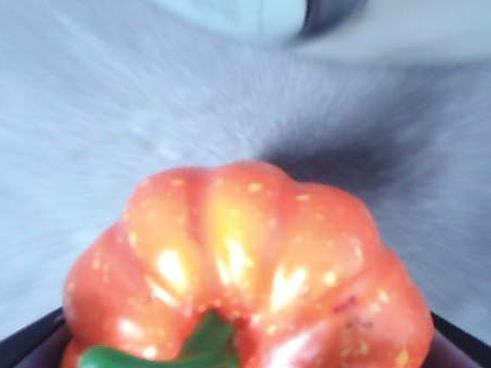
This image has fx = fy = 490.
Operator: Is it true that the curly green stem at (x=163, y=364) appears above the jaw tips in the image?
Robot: No.
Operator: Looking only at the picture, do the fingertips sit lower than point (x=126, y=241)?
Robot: Yes.
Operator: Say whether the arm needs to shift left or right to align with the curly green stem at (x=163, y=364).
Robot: Left, I think.
